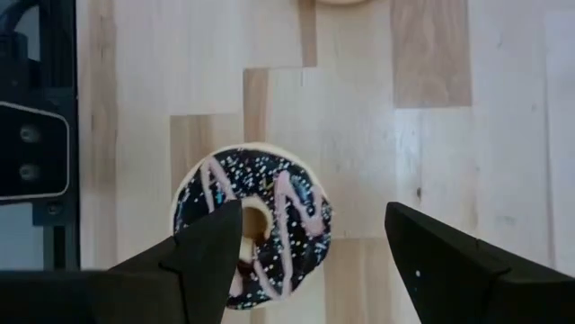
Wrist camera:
Input: Should the black frame rail near 36,144 be slid right or left to be centred horizontally, assuming the camera doesn't move?
Output: Right.
Input: Relative to the chocolate-iced doughnut near 273,225, is the gripper on the right or the left in this photo?
Output: Right.
Input: Ignoring horizontal offset, is the chocolate-iced doughnut near 273,225 down or up from the black frame rail near 36,144 in the frame?
Output: Down.
Input: Would the fingertips stop short of being level with the black frame rail near 36,144 if the gripper moved 0.02m the way it points? Yes or no?
Output: Yes.
